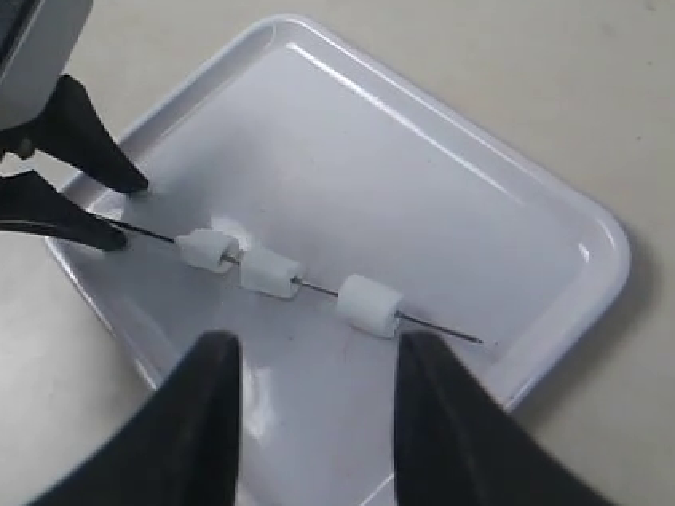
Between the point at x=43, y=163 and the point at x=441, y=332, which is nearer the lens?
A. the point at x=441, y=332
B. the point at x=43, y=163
A.
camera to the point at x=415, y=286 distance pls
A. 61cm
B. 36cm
B.
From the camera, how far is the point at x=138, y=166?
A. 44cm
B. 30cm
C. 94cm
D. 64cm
A.
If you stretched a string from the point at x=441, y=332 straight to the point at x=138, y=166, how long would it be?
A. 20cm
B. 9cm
A.
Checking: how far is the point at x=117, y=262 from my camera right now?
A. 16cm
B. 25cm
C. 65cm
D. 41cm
D.
